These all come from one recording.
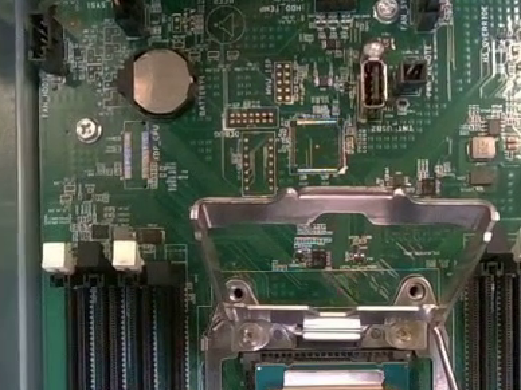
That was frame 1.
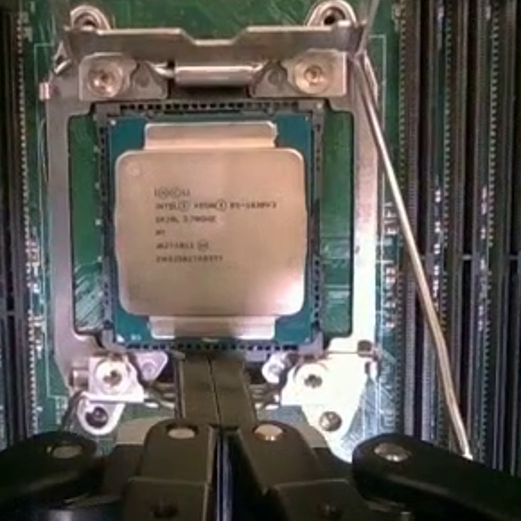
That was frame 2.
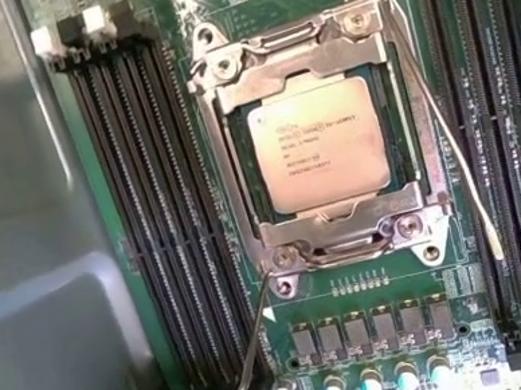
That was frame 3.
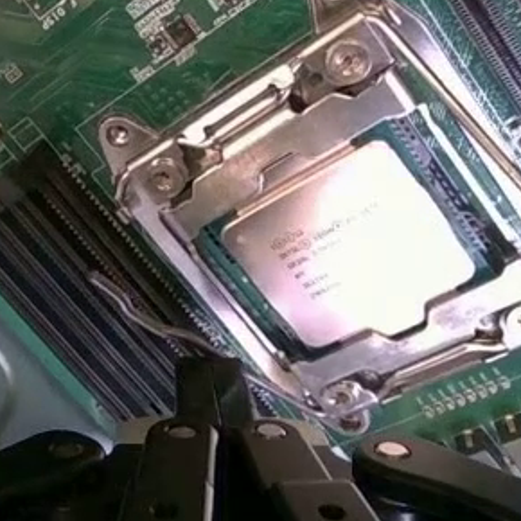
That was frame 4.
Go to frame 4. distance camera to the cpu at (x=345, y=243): 15.2 centimetres
